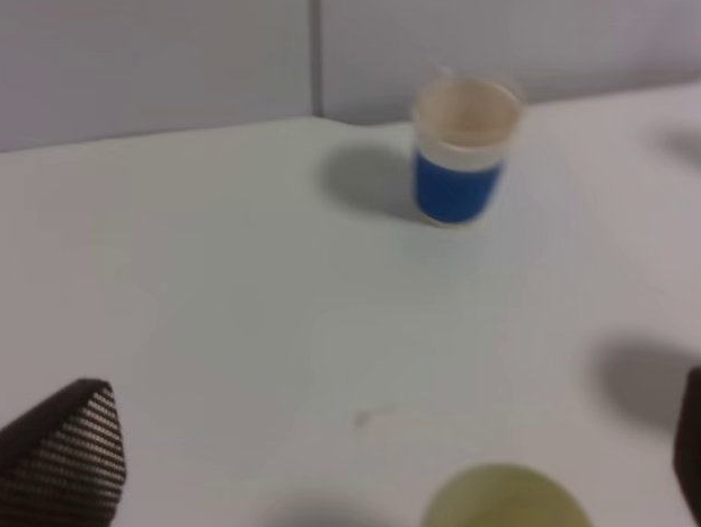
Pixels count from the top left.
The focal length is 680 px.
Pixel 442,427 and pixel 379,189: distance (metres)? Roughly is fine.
0.23 metres

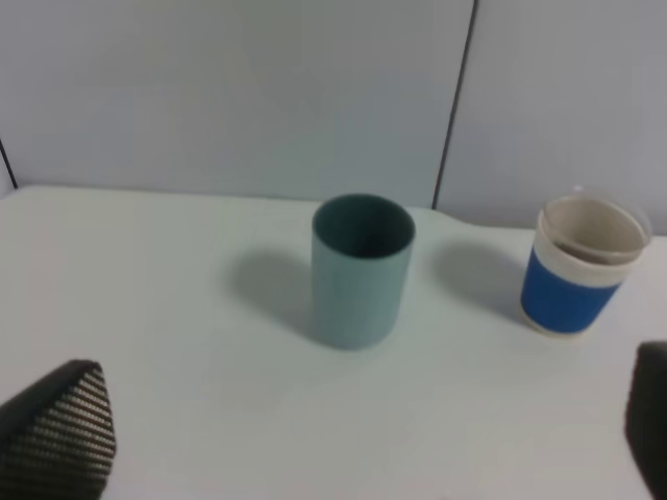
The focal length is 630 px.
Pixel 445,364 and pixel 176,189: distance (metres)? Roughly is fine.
0.33 metres

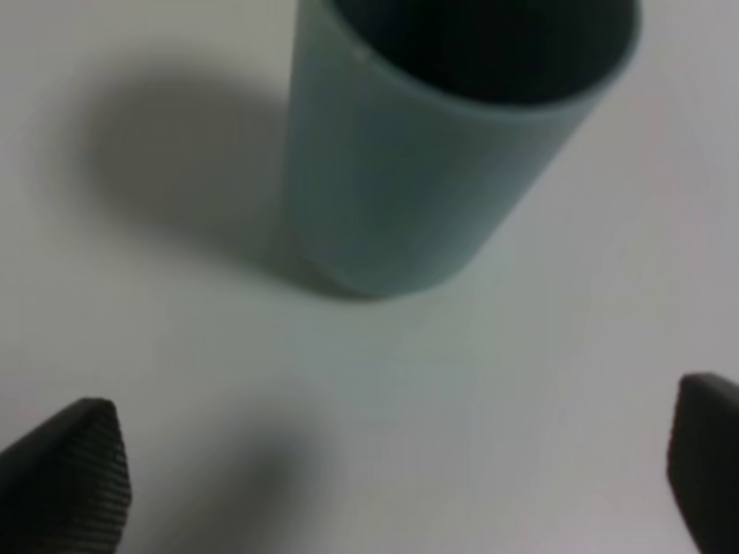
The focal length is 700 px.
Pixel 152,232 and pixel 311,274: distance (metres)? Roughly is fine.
0.05 metres

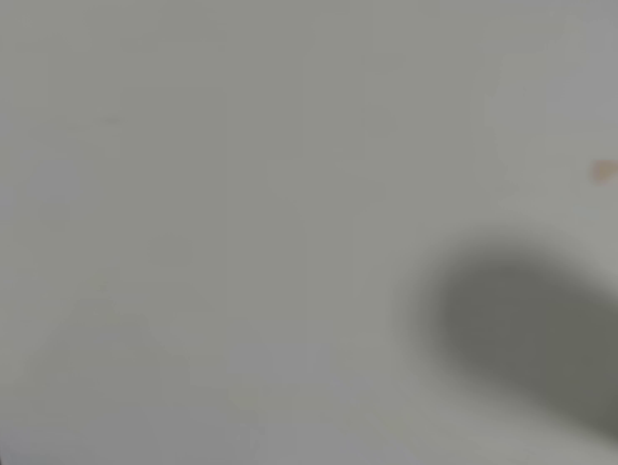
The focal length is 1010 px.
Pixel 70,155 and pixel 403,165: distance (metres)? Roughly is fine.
0.15 metres

